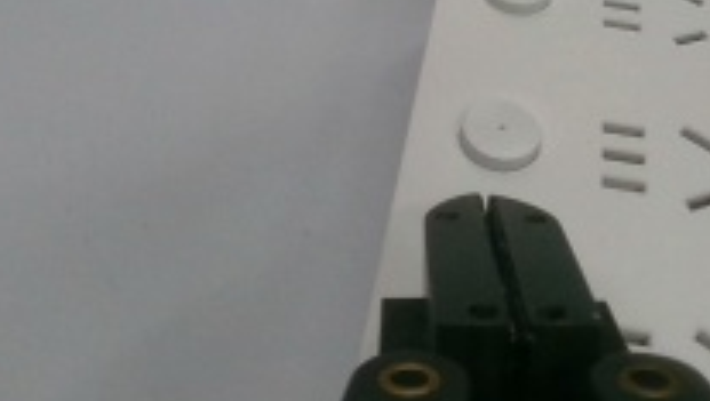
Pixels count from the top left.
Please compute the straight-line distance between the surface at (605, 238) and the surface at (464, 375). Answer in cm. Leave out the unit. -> 5.9
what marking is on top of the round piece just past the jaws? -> it has a tiny dark dot near the middle.
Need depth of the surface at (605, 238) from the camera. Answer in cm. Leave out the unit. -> 12.1
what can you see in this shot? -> black gripper, white panel with round pieces and slots, plain grey surface
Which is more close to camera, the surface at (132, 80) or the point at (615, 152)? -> point at (615, 152)
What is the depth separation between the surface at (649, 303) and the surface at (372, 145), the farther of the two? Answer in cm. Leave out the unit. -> 5.7
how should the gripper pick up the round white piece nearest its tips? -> open the jaws wide enough to fit around it and grip it gently by its sides.
